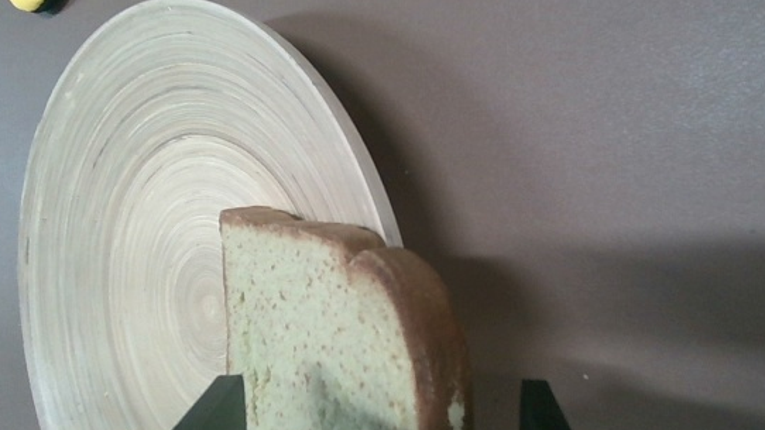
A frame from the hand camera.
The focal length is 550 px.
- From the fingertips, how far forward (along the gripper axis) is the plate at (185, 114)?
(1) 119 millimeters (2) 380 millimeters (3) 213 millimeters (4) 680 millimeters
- 1
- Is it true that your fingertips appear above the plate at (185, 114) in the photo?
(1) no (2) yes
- 1
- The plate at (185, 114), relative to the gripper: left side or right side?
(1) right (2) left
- 2
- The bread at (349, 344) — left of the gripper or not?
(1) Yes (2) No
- 1
